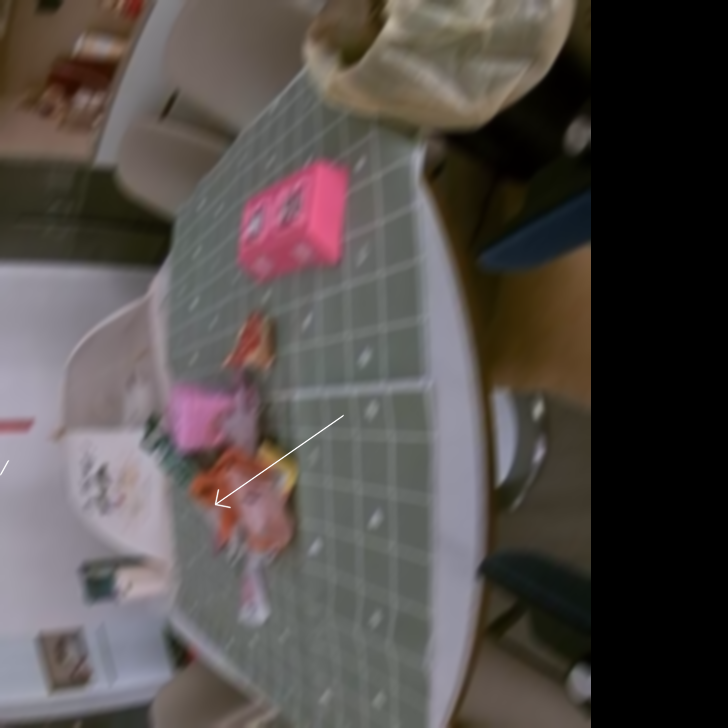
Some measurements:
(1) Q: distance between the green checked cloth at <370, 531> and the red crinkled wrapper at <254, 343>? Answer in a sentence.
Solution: The distance of the green checked cloth at <370, 531> from the red crinkled wrapper at <254, 343> is about 272 millimeters.
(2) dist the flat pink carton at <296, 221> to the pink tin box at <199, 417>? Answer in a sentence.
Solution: A string stretched from the flat pink carton at <296, 221> to the pink tin box at <199, 417> would measure 278 millimeters.
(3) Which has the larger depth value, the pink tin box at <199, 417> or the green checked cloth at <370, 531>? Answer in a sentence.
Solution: Comparing how far the pink tin box at <199, 417> and the green checked cloth at <370, 531> are from the camera, the farther is the pink tin box.
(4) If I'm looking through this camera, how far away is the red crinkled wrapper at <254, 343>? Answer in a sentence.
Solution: Measured from the camera, the red crinkled wrapper at <254, 343> is 579 millimeters away.
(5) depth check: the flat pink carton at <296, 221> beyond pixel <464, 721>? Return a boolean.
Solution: False
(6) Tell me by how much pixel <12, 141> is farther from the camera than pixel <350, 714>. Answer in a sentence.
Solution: The depth of pixel <12, 141> exceeds that of pixel <350, 714> by 975 millimeters.
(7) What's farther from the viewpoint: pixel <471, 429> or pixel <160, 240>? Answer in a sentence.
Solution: Of pixel <471, 429> and pixel <160, 240>, the one farther from the camera is pixel <160, 240>.
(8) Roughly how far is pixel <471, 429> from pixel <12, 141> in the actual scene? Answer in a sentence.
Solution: The distance from pixel <471, 429> to pixel <12, 141> is 1833 millimeters.
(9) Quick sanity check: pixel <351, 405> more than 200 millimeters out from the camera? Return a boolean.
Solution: True
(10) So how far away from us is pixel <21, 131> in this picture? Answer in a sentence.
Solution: In camera coordinates, pixel <21, 131> has a depth of 1415 millimeters.
